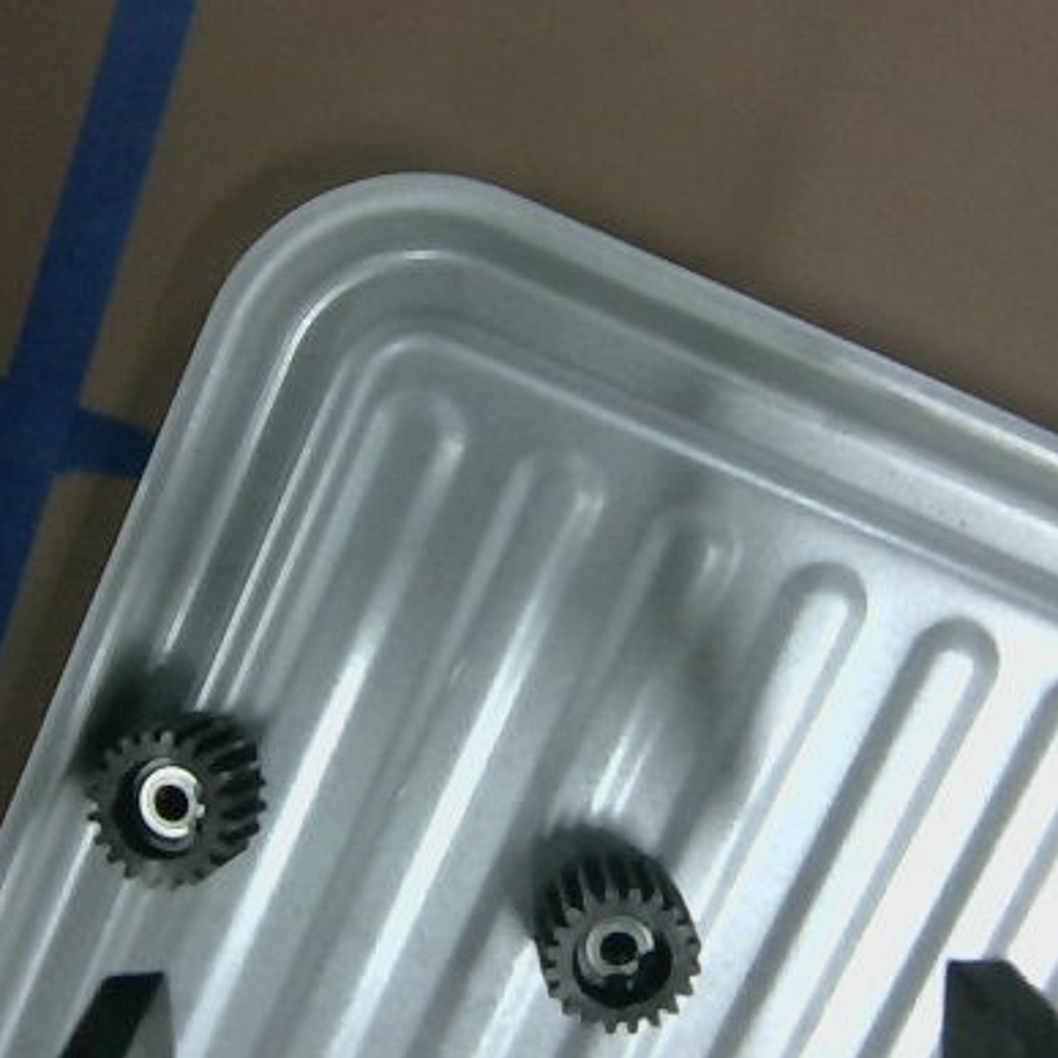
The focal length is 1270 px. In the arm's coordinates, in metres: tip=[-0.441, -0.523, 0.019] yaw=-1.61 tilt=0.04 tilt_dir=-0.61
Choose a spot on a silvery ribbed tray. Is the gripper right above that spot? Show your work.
Silvery ribbed tray: pixel (475, 295)
Going straight down, the gripper lands at: (542, 967)
Gap right in the image ≈ -0.007 m
Gap up in the image ≈ 0.089 m
Image right, in the arm's axes = (cos(yaw), sin(yaw)) = (cos(-1.61), sin(-1.61)) = (-0.039, -0.999)
Image up, in the arm's axes = (-sin(yaw), cos(yaw)) = (0.999, -0.039)
Move = gap right × image right + gap up × image up = -0.007 × (-0.039, -0.999) + 0.089 × (0.999, -0.039) = (0.089, 0.004) m
Target = tip + move = (-0.441, -0.523) + (0.089, 0.004) = (-0.352, -0.519) m
Length of the move = √(0.089² + 0.004²) = 0.089 m
Lined up (within 0.02 m)? 0.089 ≥ 0.02, so no
